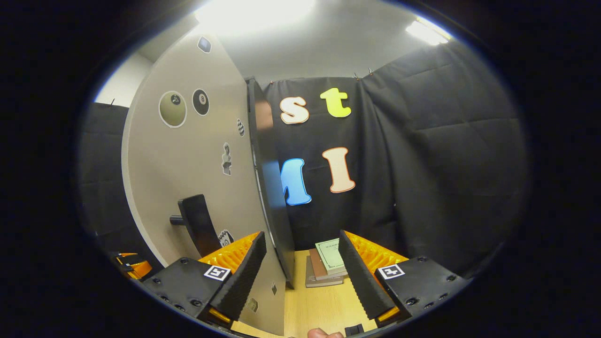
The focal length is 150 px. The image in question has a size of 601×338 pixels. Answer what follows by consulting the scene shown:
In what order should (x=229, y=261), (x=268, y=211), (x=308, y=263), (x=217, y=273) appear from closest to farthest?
1. (x=217, y=273)
2. (x=229, y=261)
3. (x=268, y=211)
4. (x=308, y=263)

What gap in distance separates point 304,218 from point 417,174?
705 millimetres

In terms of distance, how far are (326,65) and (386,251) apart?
1.508 m

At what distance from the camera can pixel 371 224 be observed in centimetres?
84.6

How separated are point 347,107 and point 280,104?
470 mm

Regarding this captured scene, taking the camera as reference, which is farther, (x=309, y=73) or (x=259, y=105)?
(x=309, y=73)

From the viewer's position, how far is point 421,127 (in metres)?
0.550

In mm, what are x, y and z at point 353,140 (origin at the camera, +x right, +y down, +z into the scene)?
(338, -237, 915)

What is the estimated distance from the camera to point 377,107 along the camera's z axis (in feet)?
2.705

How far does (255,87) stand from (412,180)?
846 mm

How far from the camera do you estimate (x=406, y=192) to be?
25.97 inches

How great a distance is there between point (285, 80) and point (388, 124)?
80.7cm

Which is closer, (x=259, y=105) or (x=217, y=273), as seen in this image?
(x=217, y=273)

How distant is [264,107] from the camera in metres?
0.506

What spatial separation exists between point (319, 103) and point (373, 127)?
1.363ft

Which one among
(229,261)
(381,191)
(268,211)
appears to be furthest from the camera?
(381,191)

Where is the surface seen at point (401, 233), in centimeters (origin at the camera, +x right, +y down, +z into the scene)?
(57.8, 39.8, 66.0)

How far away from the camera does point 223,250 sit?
94 mm

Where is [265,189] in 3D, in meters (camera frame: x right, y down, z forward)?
(-0.096, 0.053, 0.395)

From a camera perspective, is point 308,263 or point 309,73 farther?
point 309,73

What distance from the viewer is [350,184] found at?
2.934ft

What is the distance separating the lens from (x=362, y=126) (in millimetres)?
915

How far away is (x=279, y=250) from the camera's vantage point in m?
0.402
